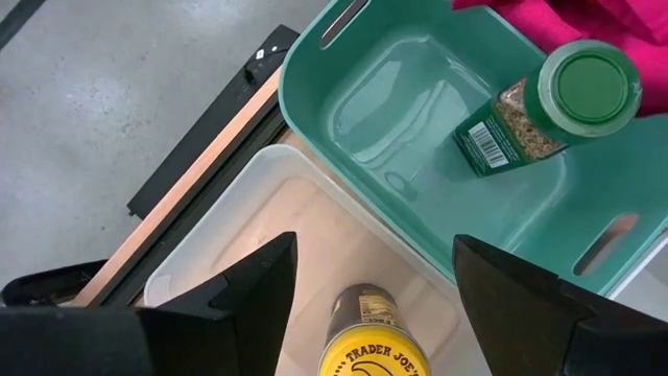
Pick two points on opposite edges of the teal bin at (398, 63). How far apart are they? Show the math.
True span ~ 20.7 cm
Edges: (298, 39), (646, 251)
Span in pixels = sqrt((646 - 298)**2 + (251 - 39)**2) = 407 px
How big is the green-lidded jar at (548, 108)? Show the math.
True span ~ 10.5 cm
Edges: (463, 152), (633, 66)
Span in pixels = sqrt((633 - 463)**2 + (152 - 66)**2) = 191 px
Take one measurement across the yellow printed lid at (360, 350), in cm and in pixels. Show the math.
True span ~ 4.1 cm
Edges: (326, 350), (421, 350)
Span in pixels = 421 - 326 = 95 px
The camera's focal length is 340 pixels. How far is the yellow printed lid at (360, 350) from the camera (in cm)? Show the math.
Distance = focal length * true span / span in pixels = 340 * 4.1 / 95 = 14.7 cm
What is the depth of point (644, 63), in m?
0.174
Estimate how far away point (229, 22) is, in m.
1.133
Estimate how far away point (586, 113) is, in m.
0.143
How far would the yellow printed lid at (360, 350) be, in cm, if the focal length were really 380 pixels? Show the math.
Distance = focal length * true span / span in pixels = 380 * 4.1 / 95 = 16.4 cm
